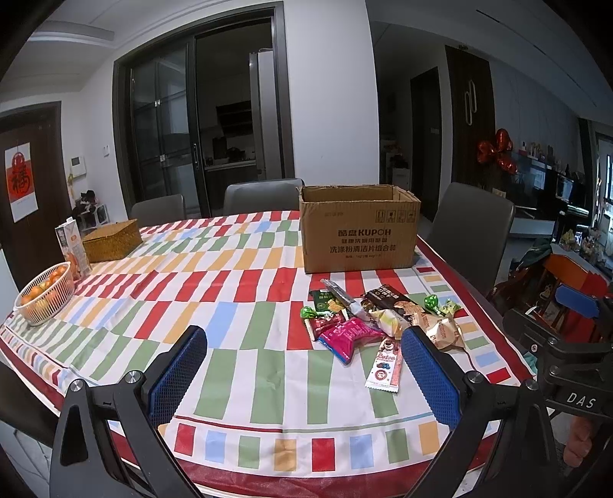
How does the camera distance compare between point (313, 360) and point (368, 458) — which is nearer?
point (368, 458)

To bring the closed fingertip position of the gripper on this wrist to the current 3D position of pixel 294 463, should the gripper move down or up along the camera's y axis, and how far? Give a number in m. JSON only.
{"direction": "down", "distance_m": 0.163}

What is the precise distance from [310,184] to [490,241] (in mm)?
1221

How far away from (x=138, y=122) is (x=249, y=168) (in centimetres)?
209.8

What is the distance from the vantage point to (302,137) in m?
1.43

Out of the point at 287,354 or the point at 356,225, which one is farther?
the point at 356,225

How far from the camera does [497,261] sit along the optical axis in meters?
0.60

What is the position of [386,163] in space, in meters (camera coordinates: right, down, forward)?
(1.401, -1.646, 3.576)

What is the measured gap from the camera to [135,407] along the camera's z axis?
0.05m

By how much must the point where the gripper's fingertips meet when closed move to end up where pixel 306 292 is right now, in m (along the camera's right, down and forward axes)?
(0.006, 0.022, 0.297)

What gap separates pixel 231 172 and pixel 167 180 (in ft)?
6.21

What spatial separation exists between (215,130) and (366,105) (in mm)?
3053

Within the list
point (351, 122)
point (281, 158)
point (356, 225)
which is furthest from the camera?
point (281, 158)

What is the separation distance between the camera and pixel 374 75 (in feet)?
3.86

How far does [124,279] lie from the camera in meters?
0.50

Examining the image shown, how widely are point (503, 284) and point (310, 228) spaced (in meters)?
0.50

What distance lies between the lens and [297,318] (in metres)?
0.36

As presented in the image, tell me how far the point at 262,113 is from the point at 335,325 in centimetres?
173.5

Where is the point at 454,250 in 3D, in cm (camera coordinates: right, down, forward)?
(61.4, -4.1, 82.1)

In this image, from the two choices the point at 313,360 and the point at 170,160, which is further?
the point at 170,160

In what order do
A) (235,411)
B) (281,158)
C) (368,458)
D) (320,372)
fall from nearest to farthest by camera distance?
(368,458) → (235,411) → (320,372) → (281,158)

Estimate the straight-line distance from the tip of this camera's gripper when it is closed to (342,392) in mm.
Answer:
168

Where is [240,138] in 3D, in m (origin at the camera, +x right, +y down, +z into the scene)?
(-1.035, -2.021, 3.419)

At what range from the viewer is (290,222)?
0.78 meters

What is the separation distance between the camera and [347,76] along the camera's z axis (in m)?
1.20

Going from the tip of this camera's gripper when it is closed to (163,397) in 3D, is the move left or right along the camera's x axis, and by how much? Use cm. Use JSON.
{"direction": "left", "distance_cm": 4.9}

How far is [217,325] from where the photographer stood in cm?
35.7
